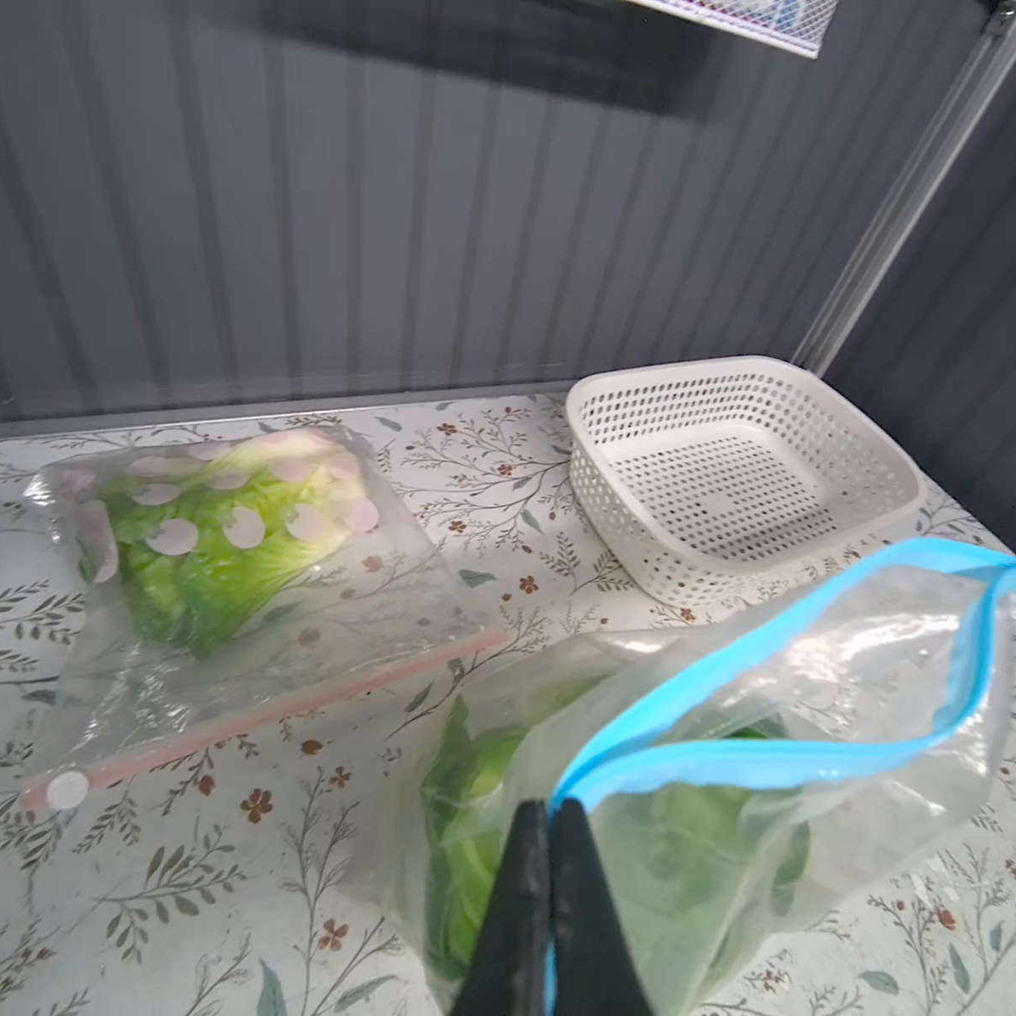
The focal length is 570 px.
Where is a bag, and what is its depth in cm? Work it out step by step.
Pixel: (295, 520)
Opposite edges: (161, 447), (265, 722)
Apparent span = √((265 - 161)² + (722 - 447)²) = 294 px
Physical span ≈ 18.0 cm
Distance from the camera = focal length · physical span / apparent span = 570 · 18.0 / 294 = 34.9 cm
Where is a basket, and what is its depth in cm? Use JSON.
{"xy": [729, 471], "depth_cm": 63.9}
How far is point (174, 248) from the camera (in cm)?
45.1
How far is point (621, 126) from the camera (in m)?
0.543
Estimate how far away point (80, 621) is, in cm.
37.1
